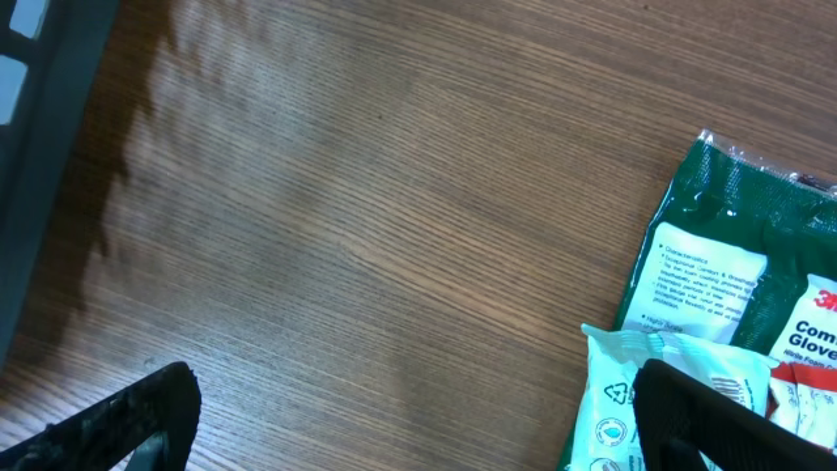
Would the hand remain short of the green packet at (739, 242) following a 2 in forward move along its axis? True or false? True.
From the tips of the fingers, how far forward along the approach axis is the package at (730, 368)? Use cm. Roughly 7.0 cm.
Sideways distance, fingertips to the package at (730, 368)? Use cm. Right 13.7 cm.
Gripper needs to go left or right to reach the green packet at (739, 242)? Right.
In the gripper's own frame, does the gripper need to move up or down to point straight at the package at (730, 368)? Down.
